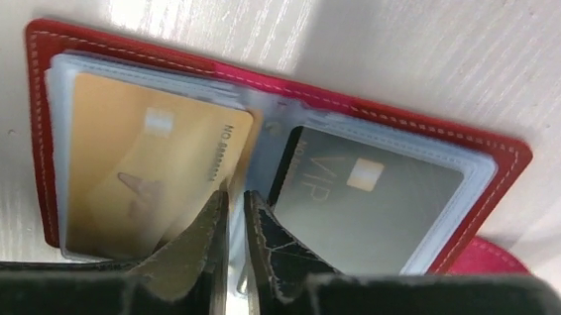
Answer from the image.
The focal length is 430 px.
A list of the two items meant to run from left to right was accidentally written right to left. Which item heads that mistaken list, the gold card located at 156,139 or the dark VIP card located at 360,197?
the dark VIP card

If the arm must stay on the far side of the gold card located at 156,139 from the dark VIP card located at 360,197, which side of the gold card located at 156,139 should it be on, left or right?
left

